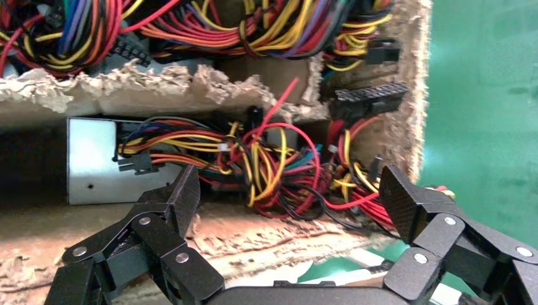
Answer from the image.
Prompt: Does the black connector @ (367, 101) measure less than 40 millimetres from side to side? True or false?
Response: true

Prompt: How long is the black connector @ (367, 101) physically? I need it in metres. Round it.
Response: 0.05

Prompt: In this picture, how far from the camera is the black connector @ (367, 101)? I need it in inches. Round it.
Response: 7

